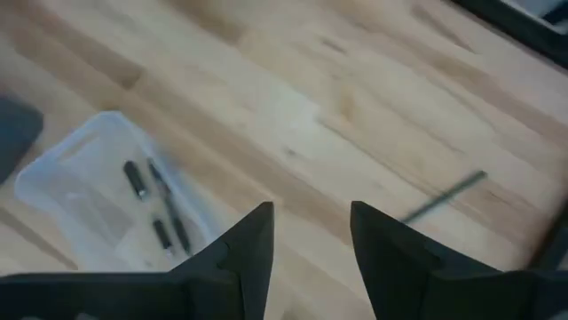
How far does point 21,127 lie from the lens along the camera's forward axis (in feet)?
1.24

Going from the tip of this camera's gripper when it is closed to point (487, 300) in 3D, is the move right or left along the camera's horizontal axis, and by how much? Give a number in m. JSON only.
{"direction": "right", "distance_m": 0.020}

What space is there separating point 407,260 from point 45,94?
518mm

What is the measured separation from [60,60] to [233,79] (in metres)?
0.26

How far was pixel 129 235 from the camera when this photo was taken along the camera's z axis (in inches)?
14.87

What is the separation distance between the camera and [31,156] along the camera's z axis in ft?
1.30

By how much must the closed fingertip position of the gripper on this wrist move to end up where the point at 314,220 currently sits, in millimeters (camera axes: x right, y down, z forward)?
(28, 58, 261)

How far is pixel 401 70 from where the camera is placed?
15.28 inches

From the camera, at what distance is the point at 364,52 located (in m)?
0.39

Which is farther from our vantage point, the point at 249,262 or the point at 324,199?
the point at 324,199

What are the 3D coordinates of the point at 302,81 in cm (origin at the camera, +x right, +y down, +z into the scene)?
(2.4, -10.9, 39.3)

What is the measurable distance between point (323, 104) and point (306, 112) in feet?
0.08

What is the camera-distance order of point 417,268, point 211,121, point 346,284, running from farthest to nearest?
point 211,121, point 346,284, point 417,268

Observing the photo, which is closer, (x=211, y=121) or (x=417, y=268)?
(x=417, y=268)

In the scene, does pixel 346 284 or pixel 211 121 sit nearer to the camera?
pixel 346 284

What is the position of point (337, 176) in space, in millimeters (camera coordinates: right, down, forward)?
(69, 20, 376)

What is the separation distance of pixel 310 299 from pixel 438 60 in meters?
0.36

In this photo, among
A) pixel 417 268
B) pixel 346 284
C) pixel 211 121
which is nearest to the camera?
pixel 417 268

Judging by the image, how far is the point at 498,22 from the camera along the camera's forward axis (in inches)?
15.12

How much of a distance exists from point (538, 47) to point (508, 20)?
0.05 m

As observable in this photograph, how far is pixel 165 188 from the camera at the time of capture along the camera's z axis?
0.38 m

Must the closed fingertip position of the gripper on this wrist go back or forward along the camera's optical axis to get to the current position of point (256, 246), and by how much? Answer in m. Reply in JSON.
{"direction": "back", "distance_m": 0.038}

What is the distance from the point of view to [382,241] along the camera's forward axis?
3.04 inches

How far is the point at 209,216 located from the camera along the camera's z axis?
1.233 ft

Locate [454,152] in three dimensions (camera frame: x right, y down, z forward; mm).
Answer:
(222, -12, 373)

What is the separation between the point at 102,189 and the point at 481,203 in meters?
0.50

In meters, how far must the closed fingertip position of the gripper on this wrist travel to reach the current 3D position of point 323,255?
0.28
